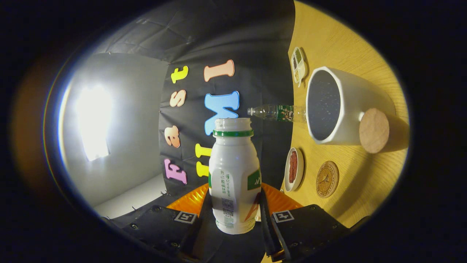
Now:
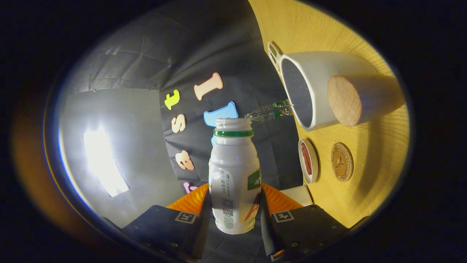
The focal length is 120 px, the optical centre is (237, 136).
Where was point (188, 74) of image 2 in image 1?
[204, 55]
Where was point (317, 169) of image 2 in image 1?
[300, 180]
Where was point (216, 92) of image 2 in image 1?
[225, 78]
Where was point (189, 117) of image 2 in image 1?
[190, 94]
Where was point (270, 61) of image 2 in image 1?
[289, 65]
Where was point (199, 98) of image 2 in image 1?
[206, 80]
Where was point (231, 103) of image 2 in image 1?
[236, 92]
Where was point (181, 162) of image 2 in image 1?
[169, 137]
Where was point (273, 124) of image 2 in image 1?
[270, 124]
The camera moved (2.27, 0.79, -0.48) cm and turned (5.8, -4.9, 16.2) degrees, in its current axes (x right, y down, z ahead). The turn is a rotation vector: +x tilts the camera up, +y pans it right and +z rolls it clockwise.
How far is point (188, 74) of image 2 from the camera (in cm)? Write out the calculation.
Same point in image 1: (204, 55)
Lens distortion: too large to triangulate
Estimated depth ≈ 93.2 cm
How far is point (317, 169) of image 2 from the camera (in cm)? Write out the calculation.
Same point in image 1: (300, 180)
Lens distortion: too large to triangulate
Estimated depth ≈ 28.3 cm
